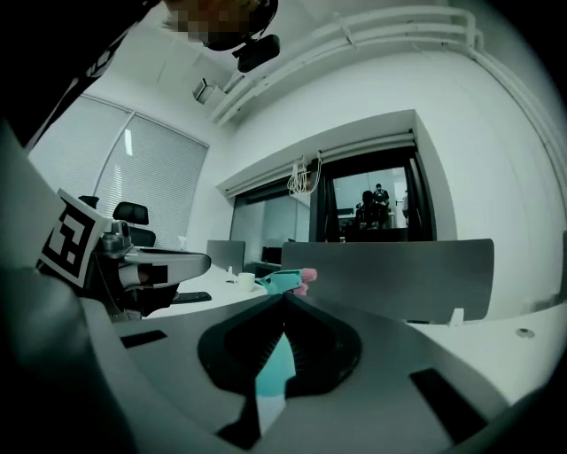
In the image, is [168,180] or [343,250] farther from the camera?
[168,180]

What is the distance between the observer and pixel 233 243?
3.145 ft

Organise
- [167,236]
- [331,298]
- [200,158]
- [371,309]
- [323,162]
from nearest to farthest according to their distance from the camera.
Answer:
[371,309] < [331,298] < [323,162] < [167,236] < [200,158]

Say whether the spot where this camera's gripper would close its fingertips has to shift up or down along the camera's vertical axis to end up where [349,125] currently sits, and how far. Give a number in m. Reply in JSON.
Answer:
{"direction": "up", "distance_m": 0.718}

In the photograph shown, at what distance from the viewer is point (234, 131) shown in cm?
193.9

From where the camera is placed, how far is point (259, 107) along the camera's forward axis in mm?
1615

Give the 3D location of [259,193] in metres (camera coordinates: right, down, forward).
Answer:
(-0.342, -0.458, 1.768)

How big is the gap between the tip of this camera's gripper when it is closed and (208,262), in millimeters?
105

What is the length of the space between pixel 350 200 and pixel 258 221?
4.396 feet

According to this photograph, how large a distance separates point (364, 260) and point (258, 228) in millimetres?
1761

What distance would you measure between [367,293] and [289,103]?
177.3 centimetres

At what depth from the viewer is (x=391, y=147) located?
2.238 ft

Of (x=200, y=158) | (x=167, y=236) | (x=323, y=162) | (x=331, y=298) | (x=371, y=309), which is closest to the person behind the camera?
(x=371, y=309)

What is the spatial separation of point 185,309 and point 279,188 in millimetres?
1438

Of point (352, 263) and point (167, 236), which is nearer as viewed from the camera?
point (352, 263)

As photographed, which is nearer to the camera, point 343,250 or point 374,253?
point 374,253

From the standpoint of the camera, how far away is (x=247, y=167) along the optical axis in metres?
1.295

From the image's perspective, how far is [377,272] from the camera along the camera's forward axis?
361mm

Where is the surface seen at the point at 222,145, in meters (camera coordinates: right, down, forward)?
(-0.964, -1.280, 1.802)

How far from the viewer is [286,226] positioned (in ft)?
5.107

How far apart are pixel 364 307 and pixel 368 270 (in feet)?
0.416

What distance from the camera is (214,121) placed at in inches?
65.33

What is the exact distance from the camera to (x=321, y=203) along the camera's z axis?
3.327 feet

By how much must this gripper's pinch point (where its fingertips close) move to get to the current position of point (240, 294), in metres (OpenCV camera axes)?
(-0.185, 0.243, 0.431)

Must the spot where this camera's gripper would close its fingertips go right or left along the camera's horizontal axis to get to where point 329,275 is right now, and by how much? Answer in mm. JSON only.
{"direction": "right", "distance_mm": 173}

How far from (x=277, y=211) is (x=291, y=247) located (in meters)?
1.136

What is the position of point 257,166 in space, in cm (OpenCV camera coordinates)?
(-27.0, -61.3, 125.9)
